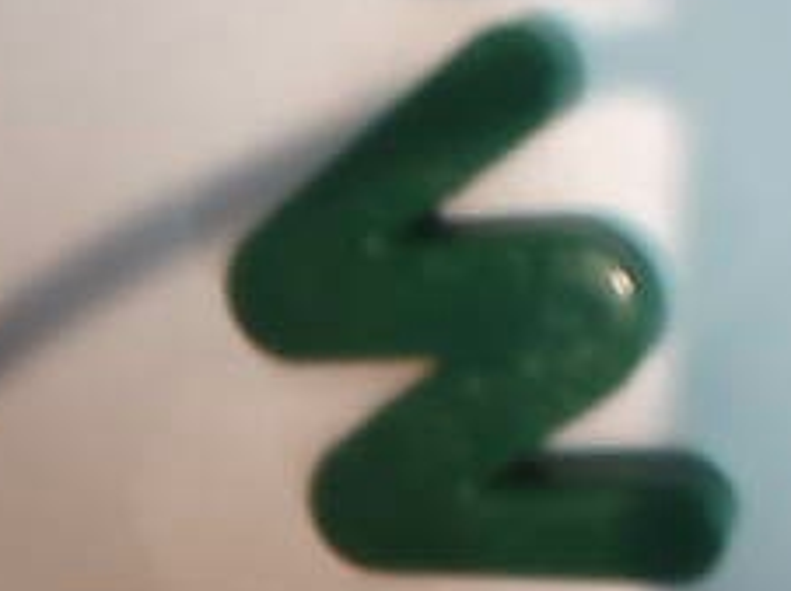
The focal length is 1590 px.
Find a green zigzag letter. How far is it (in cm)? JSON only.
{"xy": [530, 316], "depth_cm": 8.8}
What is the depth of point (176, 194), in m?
0.096
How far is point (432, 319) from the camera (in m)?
0.090
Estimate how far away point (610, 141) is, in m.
0.089
